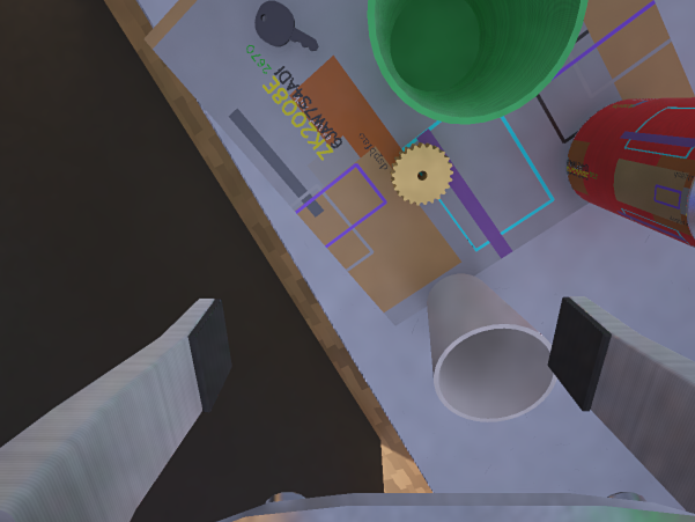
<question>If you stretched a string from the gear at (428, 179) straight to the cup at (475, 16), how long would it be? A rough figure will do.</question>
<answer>0.10 m</answer>
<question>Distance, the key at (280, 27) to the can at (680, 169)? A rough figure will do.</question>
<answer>0.23 m</answer>
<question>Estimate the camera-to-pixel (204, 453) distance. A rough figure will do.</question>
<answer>0.59 m</answer>
